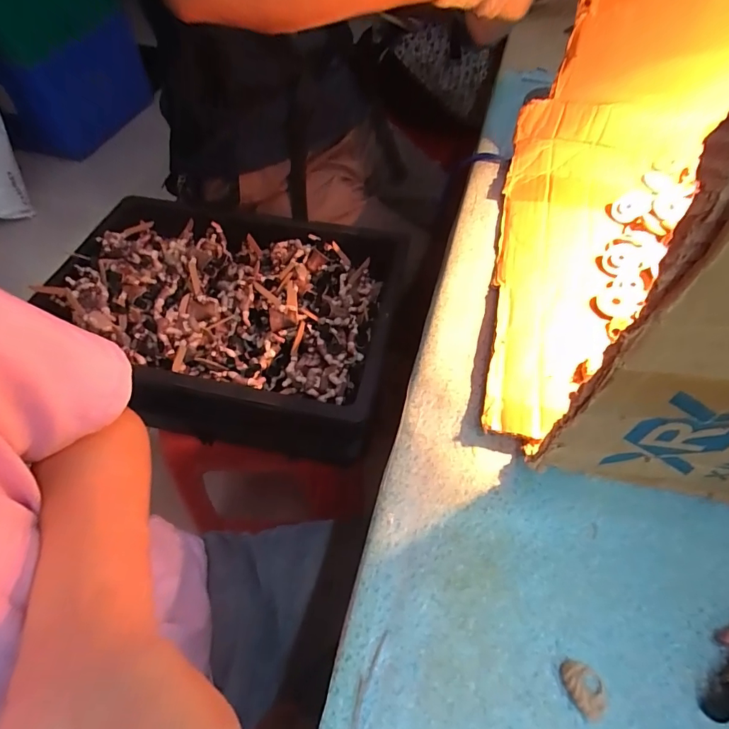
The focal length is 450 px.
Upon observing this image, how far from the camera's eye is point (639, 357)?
173mm

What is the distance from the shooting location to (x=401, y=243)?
2.179 feet

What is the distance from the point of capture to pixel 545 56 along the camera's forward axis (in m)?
0.68

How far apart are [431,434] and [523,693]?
0.15 meters

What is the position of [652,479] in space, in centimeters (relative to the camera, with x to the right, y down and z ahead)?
(17.3, 6.9, 27.1)

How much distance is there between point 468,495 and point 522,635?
0.252 ft

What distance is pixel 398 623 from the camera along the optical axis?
0.24 meters

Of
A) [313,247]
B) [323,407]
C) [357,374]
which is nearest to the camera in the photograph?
[323,407]

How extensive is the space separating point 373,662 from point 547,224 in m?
0.38

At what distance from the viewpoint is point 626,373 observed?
182mm

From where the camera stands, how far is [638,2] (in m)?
0.37

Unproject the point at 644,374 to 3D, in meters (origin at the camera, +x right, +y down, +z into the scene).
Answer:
(0.113, 0.004, 0.181)

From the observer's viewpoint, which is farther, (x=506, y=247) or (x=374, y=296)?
(x=374, y=296)

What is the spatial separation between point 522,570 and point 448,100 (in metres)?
0.98

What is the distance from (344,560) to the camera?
486 mm

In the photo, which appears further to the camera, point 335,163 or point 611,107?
point 335,163

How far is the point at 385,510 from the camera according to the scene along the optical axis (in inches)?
10.93

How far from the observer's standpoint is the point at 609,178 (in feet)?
1.42

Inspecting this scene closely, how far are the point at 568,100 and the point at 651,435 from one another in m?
0.37

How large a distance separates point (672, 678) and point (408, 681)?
13.3 cm

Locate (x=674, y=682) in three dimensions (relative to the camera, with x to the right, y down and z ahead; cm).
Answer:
(15.6, 16.0, 22.5)

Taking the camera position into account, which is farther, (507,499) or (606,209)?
(606,209)

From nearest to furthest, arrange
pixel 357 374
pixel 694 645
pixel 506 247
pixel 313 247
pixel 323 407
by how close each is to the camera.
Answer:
pixel 694 645
pixel 506 247
pixel 323 407
pixel 357 374
pixel 313 247
